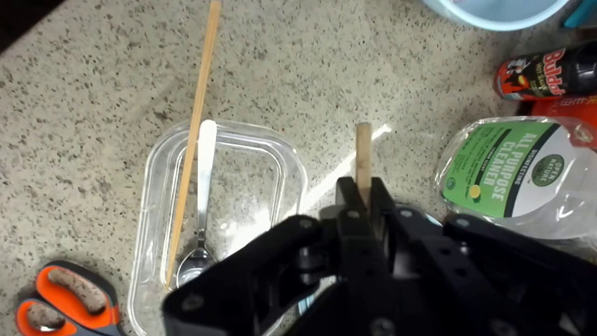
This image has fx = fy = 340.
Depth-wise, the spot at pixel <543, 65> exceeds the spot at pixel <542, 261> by 8.7 inches.
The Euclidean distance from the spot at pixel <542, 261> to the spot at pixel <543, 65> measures 11.7 inches.
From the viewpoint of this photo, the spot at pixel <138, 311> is 13.1 inches away.
